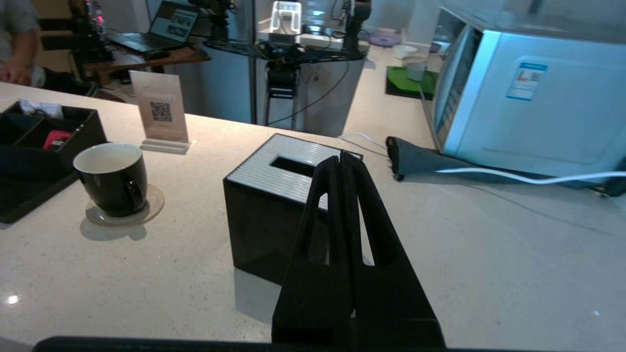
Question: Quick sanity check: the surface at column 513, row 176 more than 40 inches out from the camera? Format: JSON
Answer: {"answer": false}

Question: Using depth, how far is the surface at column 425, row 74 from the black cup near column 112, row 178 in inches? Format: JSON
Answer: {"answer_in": 37.6}

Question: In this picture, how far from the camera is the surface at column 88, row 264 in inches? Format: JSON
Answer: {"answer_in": 16.8}

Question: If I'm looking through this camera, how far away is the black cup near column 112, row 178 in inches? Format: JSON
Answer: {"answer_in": 17.6}

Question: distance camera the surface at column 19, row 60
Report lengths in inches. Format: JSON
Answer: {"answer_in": 44.1}

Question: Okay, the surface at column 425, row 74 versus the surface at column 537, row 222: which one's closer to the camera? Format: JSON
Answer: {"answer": "surface at column 537, row 222"}

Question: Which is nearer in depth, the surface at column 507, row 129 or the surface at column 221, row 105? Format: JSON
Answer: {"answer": "surface at column 507, row 129"}

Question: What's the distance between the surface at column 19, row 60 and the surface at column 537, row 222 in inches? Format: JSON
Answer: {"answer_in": 64.4}

